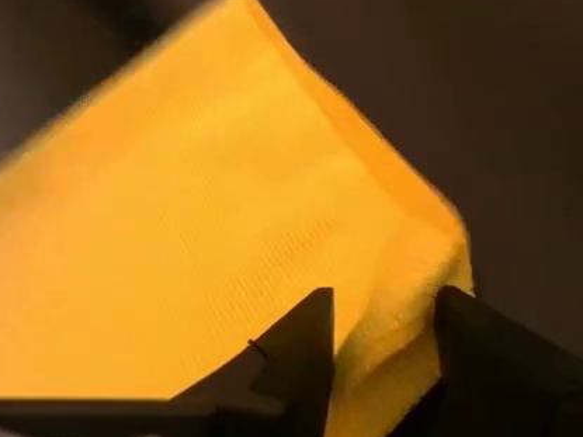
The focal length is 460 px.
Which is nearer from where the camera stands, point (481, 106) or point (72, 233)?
point (481, 106)

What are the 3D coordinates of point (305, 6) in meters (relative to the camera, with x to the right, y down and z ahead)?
(0.007, -0.096, 0.207)

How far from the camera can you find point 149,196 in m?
0.185

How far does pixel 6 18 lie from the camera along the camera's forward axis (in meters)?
0.311

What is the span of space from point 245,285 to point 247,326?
14 millimetres

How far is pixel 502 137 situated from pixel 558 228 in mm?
36

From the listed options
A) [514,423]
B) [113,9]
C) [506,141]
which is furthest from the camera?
[113,9]

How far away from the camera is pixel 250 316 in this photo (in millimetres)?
148

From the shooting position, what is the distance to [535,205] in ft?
0.420

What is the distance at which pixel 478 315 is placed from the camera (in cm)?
8.3

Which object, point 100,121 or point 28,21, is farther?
point 28,21

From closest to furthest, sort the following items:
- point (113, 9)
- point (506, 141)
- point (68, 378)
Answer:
point (506, 141)
point (68, 378)
point (113, 9)

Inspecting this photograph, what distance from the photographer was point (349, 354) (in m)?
0.110

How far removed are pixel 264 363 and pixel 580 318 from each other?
0.090 meters

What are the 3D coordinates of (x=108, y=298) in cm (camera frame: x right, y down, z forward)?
(-6.6, 2.9, 17.3)

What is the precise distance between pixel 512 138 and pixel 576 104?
0.023 meters

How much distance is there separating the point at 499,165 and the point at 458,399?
0.267 ft

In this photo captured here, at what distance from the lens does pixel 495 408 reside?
7.0 cm

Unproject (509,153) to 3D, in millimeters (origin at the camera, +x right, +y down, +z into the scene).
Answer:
(69, -21, 138)

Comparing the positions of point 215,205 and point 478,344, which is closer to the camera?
point 478,344

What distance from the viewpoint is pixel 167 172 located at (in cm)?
18.7

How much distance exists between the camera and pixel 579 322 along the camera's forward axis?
0.110m

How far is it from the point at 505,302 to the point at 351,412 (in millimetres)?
51
